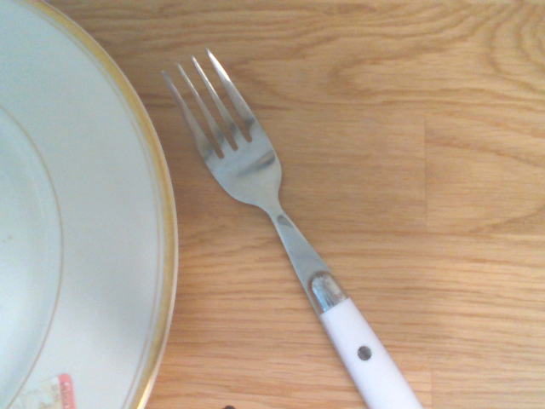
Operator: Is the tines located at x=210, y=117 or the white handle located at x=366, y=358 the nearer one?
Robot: the white handle
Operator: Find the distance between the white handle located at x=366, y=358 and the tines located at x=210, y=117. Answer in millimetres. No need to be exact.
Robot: 119 mm
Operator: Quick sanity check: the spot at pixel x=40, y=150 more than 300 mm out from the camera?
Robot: no
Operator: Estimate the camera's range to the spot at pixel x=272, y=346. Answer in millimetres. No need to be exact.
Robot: 205 mm
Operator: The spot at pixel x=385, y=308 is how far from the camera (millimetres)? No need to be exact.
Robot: 206 mm
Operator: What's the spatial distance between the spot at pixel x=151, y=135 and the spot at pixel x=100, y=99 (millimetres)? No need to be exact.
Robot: 25 mm
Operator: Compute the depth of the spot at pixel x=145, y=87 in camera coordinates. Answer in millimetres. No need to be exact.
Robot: 233 mm
